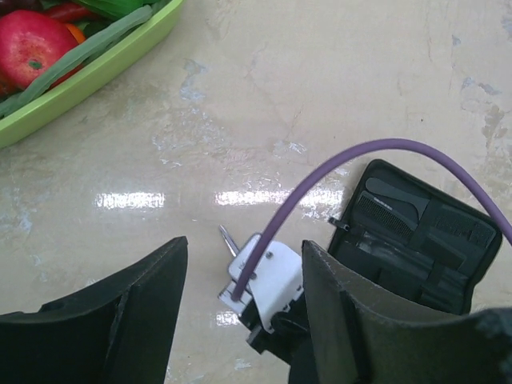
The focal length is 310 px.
1. How far to go forward till I'm level with the scissors near (227,238)? Roughly is fine. Write numbers in words.
Six inches
2. Which direction, left or right, aligns the end effector with the scissors near (227,238)?
Left
